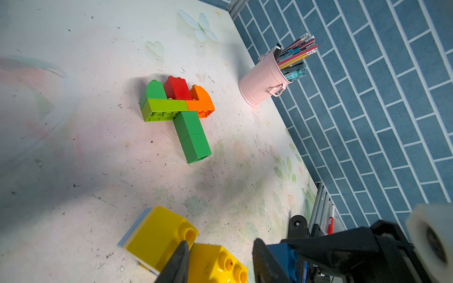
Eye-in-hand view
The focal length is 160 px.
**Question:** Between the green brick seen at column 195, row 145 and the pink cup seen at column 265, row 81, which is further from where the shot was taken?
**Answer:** pink cup

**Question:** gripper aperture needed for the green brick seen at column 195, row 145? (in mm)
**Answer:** 44

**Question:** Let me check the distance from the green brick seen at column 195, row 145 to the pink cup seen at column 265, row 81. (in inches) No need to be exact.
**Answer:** 11

